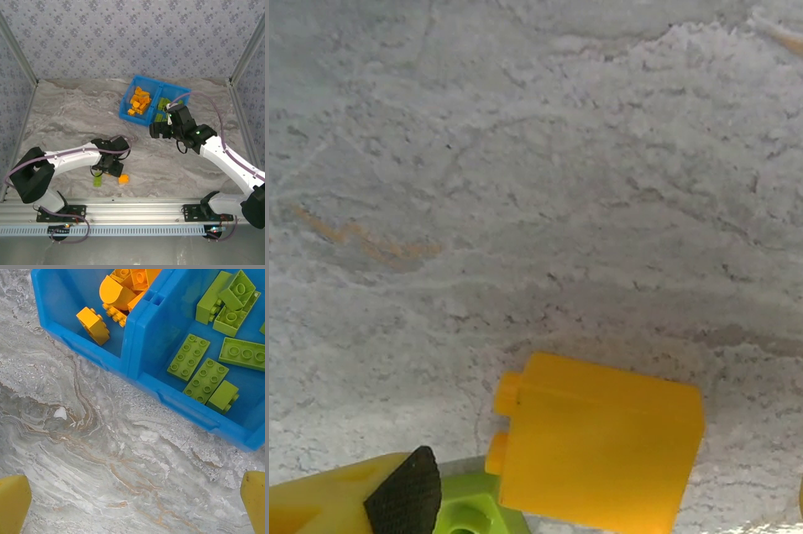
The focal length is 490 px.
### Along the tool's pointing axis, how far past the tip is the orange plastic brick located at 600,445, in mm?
7 mm

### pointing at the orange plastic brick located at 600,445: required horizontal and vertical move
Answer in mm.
3 mm left; 2 mm up

